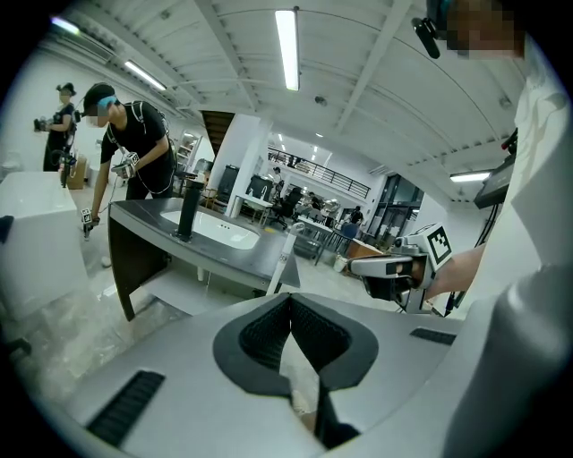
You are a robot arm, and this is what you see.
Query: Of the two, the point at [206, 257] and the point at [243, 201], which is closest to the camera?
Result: the point at [206, 257]
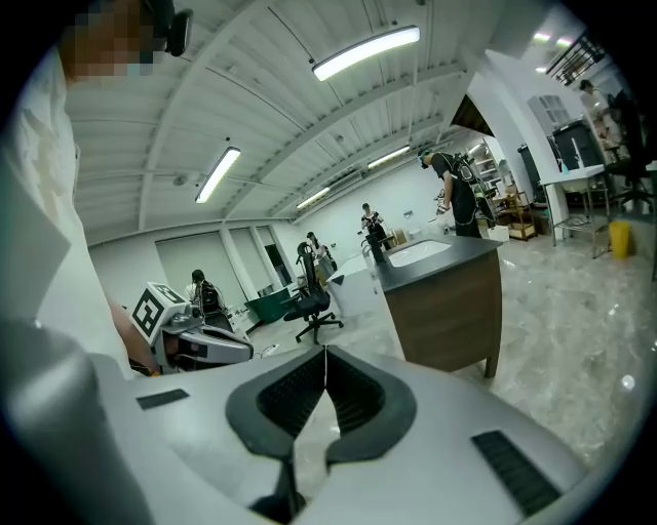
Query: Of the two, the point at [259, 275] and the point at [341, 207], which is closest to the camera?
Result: the point at [259, 275]
